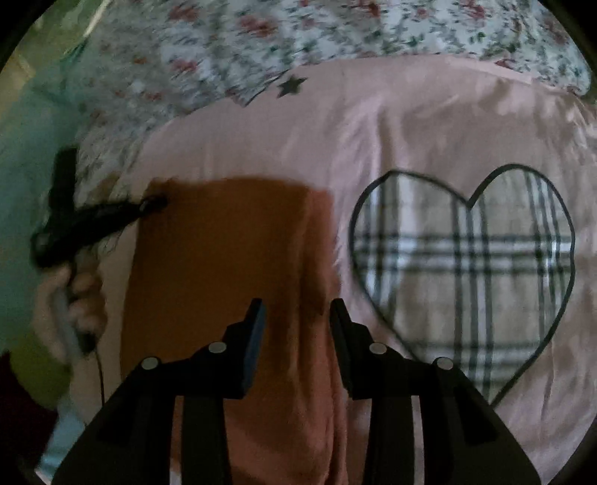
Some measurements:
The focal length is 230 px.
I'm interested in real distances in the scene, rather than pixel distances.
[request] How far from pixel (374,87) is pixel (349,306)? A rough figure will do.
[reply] about 22 centimetres
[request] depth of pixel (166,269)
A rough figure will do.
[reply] about 19 centimetres
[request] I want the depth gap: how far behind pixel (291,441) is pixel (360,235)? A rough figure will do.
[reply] about 8 centimetres
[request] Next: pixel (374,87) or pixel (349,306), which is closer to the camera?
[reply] pixel (349,306)
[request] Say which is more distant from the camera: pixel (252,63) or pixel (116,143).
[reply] pixel (116,143)
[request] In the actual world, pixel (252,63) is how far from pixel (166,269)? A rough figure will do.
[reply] about 30 centimetres
